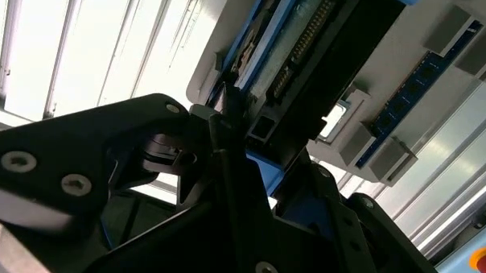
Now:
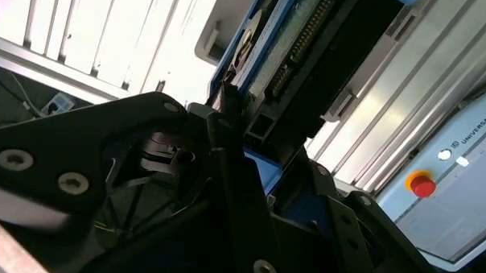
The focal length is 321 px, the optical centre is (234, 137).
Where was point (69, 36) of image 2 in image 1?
[8, 73]
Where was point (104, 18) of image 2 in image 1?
[56, 46]
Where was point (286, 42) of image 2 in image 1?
moved
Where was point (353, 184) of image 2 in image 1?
hidden
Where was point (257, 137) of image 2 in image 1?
moved
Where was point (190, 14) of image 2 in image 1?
[181, 38]
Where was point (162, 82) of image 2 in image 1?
hidden
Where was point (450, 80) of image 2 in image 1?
out of view
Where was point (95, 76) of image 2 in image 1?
hidden
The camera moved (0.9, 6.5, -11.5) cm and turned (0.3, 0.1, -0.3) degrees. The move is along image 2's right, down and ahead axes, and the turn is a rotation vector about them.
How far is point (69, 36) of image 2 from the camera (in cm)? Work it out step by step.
In image 1: (8, 73)
Lens distortion: small
Without the rotation = (8, 73) rotated by (-0.3, -0.1, 0.3) degrees = (8, 73)
Shift in x = 8 - 69 = -61 px
Pixels from centre = 8 - 234 = -226 px
Depth = (focal length × move right - pixels from centre × move ahead) / shift = (321 × 0.9 - (-226) × (-11.5)) / (-61) = (288.9 - 2599) / (-61) = -2310.1 / (-61) = 37.9 cm
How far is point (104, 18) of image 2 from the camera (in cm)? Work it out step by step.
In image 1: (56, 46)
Lens distortion: small
Without the rotation = (56, 46) rotated by (-0.3, -0.1, 0.3) degrees = (56, 47)
Shift in x = 56 - 104 = -48 px
Pixels from centre = 56 - 234 = -178 px
Depth = (focal length × move right - pixels from centre × move ahead) / shift = (321 × 0.9 - (-178) × (-11.5)) / (-48) = (288.9 - 2047) / (-48) = -1758.1 / (-48) = 36.6 cm
